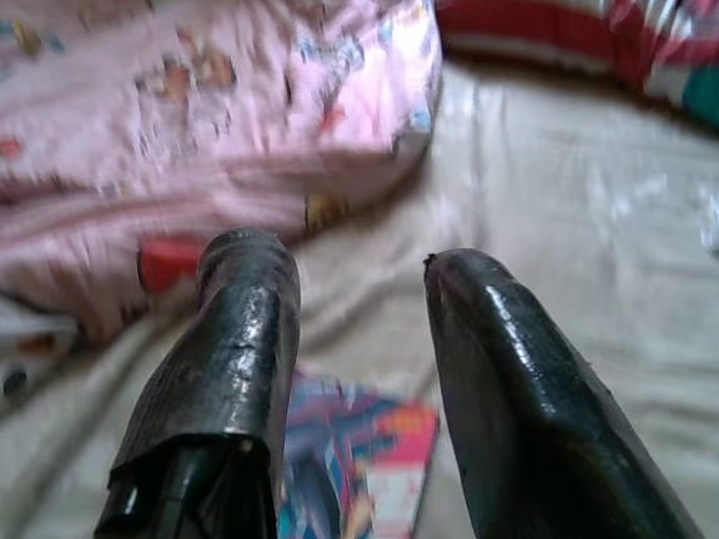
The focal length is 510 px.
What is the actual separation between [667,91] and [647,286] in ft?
1.456

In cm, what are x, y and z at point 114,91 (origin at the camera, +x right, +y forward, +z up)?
(-39.5, 78.9, 28.6)

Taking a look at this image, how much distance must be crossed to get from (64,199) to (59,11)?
67.5 cm

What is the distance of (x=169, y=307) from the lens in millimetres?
465

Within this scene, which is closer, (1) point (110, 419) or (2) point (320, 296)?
(1) point (110, 419)

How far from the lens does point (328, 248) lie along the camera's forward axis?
1.840ft

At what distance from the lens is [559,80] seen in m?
0.918

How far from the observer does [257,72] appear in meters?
0.851

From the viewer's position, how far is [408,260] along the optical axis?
1.810 ft

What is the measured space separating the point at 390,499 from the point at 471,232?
33.8 cm

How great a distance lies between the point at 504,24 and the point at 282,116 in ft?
1.582

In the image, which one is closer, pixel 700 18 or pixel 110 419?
pixel 110 419

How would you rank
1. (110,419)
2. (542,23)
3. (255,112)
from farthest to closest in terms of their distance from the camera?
1. (542,23)
2. (255,112)
3. (110,419)

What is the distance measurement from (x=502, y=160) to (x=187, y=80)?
53.1 cm

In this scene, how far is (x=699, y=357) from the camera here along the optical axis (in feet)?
1.581

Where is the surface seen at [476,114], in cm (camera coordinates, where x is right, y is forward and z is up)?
(19.1, 82.1, 25.5)

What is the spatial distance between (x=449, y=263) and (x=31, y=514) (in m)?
0.384

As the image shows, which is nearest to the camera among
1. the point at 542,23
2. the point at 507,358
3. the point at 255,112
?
the point at 507,358

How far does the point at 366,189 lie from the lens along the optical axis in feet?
1.994

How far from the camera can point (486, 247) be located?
581 millimetres

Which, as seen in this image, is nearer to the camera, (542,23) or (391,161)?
(391,161)

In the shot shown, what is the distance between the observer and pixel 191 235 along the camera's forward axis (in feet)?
1.581

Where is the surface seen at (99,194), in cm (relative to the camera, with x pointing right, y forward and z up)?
(-27.6, 52.1, 8.0)
